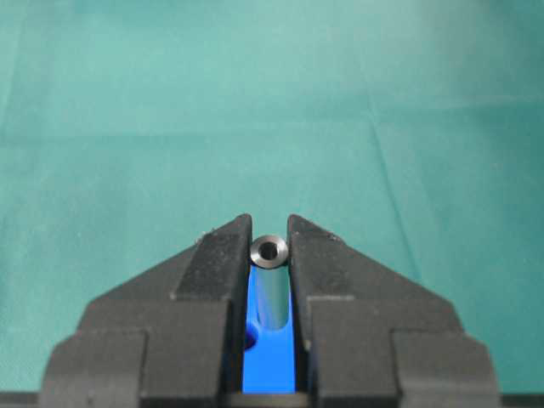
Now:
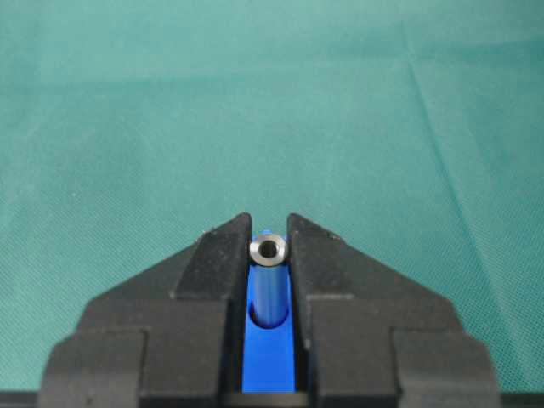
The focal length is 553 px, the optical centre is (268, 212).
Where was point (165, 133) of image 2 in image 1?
[159, 182]
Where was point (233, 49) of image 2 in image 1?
[220, 109]
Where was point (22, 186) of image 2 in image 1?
[33, 226]
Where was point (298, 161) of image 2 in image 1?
[274, 208]
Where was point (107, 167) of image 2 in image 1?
[108, 211]
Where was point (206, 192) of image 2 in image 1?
[194, 235]
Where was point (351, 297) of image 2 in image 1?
on the gripper
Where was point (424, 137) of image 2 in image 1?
[382, 190]
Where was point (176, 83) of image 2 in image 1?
[169, 138]
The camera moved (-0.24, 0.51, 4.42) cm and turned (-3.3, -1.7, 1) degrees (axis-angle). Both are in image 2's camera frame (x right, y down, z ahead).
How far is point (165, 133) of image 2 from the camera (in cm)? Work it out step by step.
Match in image 1: (159, 182)
Lens distortion: small
With the camera's turn undone = (159, 182) rotated by (3.3, 1.7, -1) degrees = (175, 152)
Shift in y = 152 - 133 = 19 px
Pixels from centre = 152 - 212 = -60 px
Depth = (focal length × move down - pixels from centre × move ahead) / shift = (553 × 0.51 - (-60) × 4.42) / 19 = (282.03 - (-265.2)) / 19 = 547.23 / 19 = 28.8 cm
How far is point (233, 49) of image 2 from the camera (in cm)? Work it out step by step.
Match in image 1: (220, 109)
Lens distortion: small
With the camera's turn undone = (220, 109) rotated by (3.3, 1.7, -1) degrees = (234, 77)
Shift in y = 77 - 49 = 28 px
Pixels from centre = 77 - 212 = -135 px
Depth = (focal length × move down - pixels from centre × move ahead) / shift = (553 × 0.51 - (-135) × 4.42) / 28 = (282.03 - (-596.7)) / 28 = 878.73 / 28 = 31.4 cm
